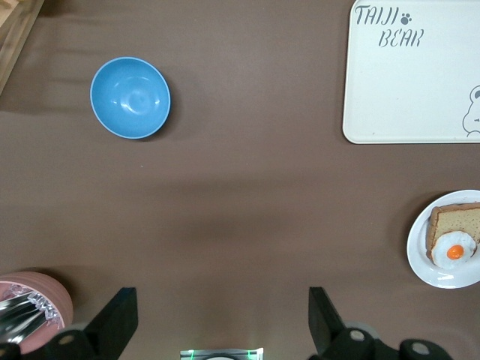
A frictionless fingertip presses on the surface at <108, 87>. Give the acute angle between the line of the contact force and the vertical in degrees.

48

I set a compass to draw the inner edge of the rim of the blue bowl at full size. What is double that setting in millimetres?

123

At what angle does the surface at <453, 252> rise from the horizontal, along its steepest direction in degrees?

8

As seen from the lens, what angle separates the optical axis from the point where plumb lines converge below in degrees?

13

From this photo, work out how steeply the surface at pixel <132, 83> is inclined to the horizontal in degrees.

21

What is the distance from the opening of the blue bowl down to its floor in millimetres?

40

